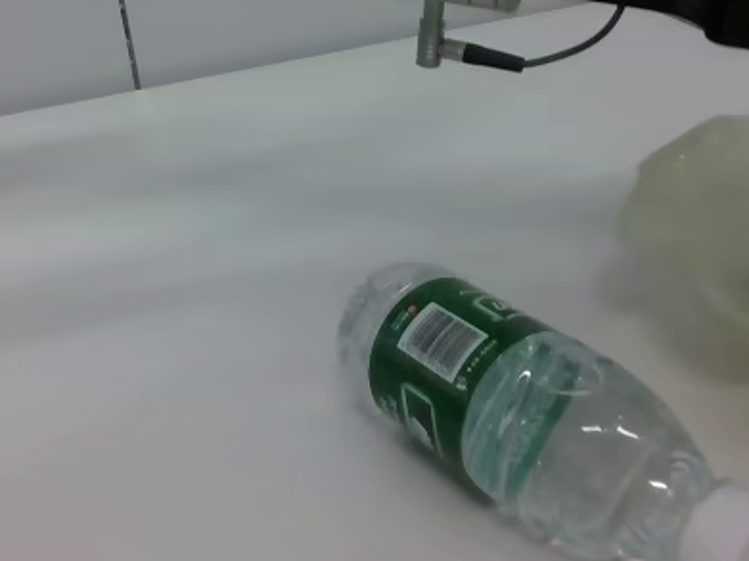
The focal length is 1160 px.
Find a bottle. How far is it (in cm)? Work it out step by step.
Pixel: (531, 416)
Edge pixels: (508, 517), (616, 366)
Apparent span = √((616 - 508)² + (517 - 366)²) = 186 px
Physical span ≈ 6.0 cm
Distance = focal length · physical span / apparent span = 1160 · 6.0 / 186 = 37.4 cm
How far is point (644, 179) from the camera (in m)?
0.53
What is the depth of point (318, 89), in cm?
83.9
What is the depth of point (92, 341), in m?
0.54
